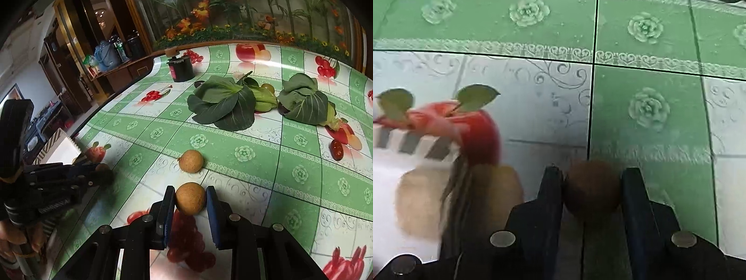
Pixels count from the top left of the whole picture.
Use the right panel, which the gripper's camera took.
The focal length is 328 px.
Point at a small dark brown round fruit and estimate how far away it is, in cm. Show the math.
Pixel: (593, 191)
Edge pixels: (591, 160), (591, 223)
Apparent span = 223 - 160 = 63 px
True span: about 2.4 cm
Depth = focal length * true span / apparent span = 328 * 2.4 / 63 = 12.5 cm
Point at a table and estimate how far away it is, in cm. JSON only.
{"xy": [648, 108], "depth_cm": 15.7}
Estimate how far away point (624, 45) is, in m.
0.175
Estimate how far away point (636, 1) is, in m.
0.194
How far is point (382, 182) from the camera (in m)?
0.122
